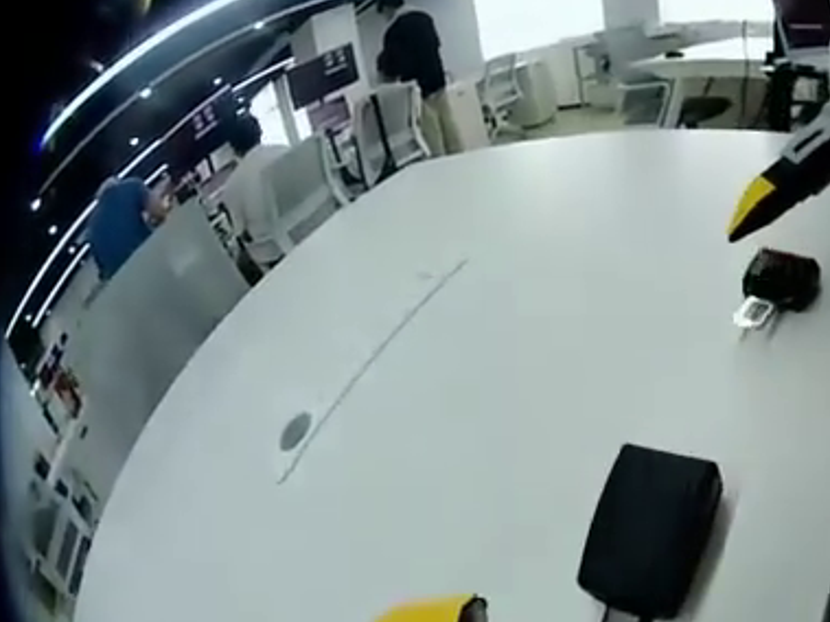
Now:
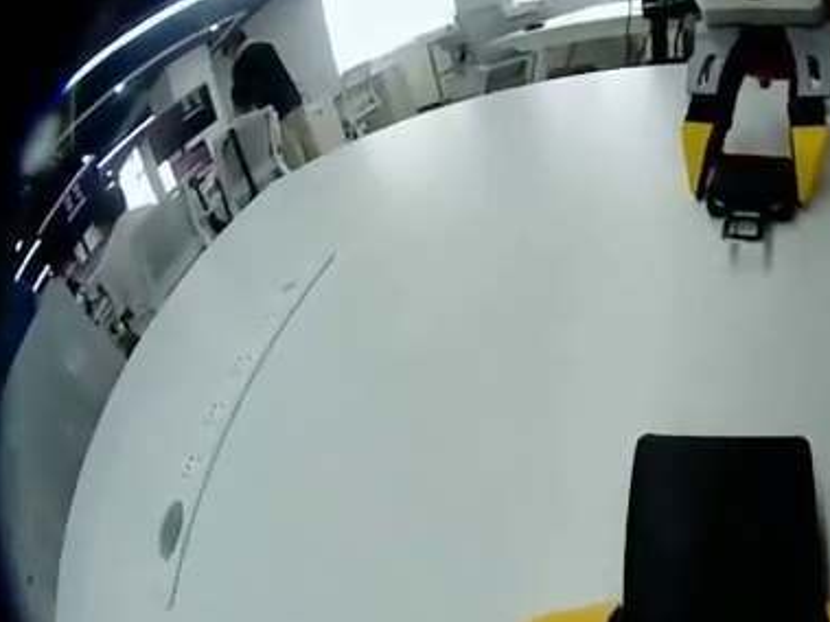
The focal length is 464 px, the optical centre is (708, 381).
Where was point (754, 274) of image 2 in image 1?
[763, 344]
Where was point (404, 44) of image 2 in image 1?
[549, 44]
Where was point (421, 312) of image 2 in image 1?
[529, 323]
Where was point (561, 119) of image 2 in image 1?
[669, 176]
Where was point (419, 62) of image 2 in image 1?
[563, 63]
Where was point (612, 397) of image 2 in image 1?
[638, 409]
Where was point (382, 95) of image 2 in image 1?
[524, 87]
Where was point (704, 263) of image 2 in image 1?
[731, 330]
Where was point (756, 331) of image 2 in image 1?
[747, 386]
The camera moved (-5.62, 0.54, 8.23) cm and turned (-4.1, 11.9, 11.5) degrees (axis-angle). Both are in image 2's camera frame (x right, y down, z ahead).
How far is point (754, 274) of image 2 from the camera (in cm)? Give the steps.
Match in image 1: (763, 344)
Lens distortion: small
With the camera's turn undone = (763, 344) rotated by (4.1, -11.9, -11.5) degrees = (655, 310)
Parallax in x = 655 − 754 = -99 px
Pixels from centre = 655 − 708 = -53 px
Depth = (focal length × move right − pixels from centre × move ahead) ÷ parallax = (464 × (-5.62) − (-53) × 8.23) ÷ (-99) = (-2607.68 − (-436.19)) ÷ (-99) = -2171.49 ÷ (-99) = 21.9 cm
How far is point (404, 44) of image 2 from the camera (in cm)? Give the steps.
Match in image 1: (549, 44)
Lens distortion: too large to triangulate
Depth ≈ 285.4 cm
